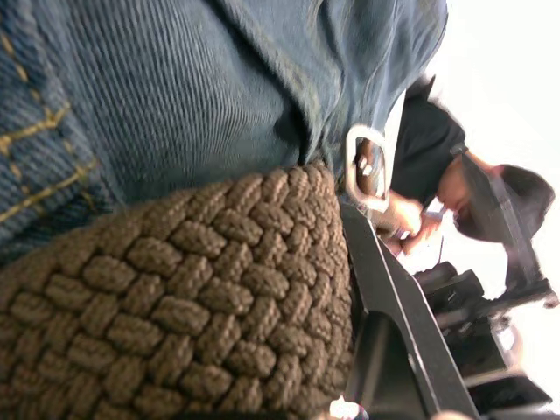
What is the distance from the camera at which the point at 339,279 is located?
64 mm

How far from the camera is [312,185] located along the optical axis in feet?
0.22

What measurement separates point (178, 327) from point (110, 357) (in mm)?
11

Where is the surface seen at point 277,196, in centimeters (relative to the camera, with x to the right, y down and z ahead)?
(0.0, -0.2, 6.3)

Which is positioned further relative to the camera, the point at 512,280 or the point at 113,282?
the point at 512,280

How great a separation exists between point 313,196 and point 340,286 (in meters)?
0.02

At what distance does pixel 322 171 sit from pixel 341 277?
22 mm

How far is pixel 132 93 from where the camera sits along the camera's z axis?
68 mm

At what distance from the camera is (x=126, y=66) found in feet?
0.22

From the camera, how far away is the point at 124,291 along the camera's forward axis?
0.06 m

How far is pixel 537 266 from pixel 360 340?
13.5 cm

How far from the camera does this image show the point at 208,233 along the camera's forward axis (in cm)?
5.8

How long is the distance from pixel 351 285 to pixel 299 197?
19 mm

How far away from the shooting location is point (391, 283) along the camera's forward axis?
6.4cm

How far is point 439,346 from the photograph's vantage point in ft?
0.20

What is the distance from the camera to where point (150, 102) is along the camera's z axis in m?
0.07

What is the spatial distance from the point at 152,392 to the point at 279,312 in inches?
0.90

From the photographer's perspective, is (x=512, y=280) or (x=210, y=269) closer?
(x=210, y=269)

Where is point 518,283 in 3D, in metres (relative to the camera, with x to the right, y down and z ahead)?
(0.107, 0.033, 0.151)

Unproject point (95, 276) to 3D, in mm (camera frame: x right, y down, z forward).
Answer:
(-29, 11, 55)
